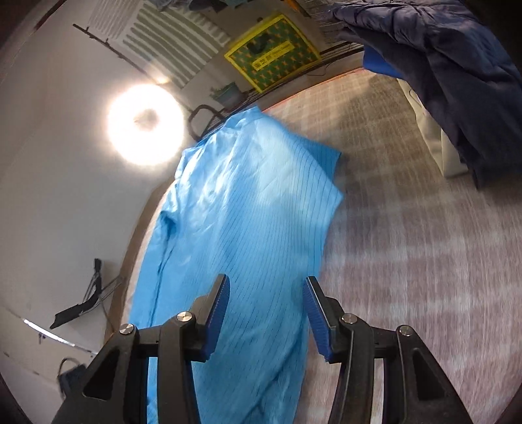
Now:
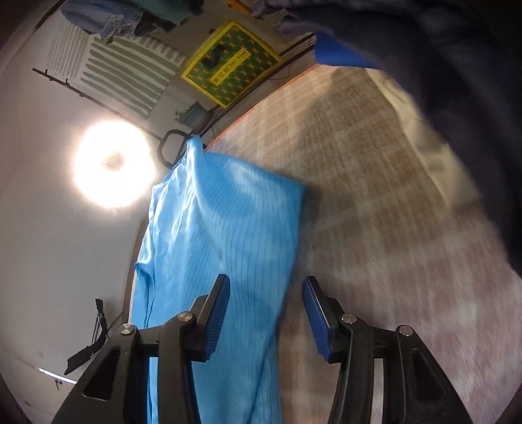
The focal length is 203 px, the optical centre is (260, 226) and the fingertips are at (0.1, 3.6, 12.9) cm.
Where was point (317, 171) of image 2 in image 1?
[352, 144]
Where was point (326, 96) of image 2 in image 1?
[364, 94]
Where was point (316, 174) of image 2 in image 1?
[351, 146]
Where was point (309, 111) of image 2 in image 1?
[349, 103]
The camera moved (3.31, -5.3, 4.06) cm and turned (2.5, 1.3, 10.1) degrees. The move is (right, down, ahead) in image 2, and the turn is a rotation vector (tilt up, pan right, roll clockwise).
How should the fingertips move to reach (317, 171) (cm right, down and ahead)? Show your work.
Match in image 1: (352, 144)
Lens distortion: too large to triangulate
Depth by eye ≈ 16.4 cm
Right of the camera ≈ 4.8 cm
Down from the camera ≈ -4.7 cm
Offset = (right, down, depth) - fingertips = (4.8, -4.7, 16.4) - (0.1, 3.6, 12.9) = (4.7, -8.3, 3.5) cm
Between the fingers? no
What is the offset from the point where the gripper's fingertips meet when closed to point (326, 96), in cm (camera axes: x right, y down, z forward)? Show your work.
Match in image 1: (364, 94)
Lens distortion: too large to triangulate
Depth by eye ≈ 19.1 cm
Right of the camera ≈ 7.7 cm
Down from the camera ≈ -15.2 cm
Offset = (right, down, depth) - fingertips = (7.7, -15.2, 19.1) - (0.1, 3.6, 12.9) = (7.6, -18.8, 6.2) cm
Between the fingers? no
